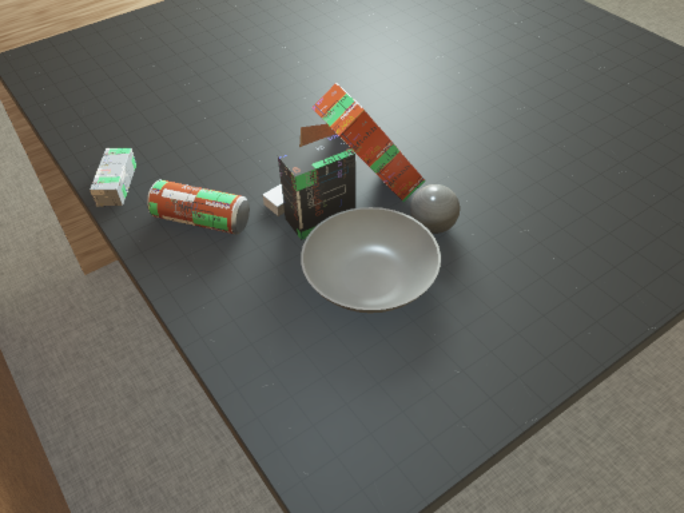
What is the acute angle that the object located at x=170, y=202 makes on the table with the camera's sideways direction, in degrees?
18°
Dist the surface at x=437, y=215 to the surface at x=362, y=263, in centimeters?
12 cm
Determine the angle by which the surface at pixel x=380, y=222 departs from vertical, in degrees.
36°
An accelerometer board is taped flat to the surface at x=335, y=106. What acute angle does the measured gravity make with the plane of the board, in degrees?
57°
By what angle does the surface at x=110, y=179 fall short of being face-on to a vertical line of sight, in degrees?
0°
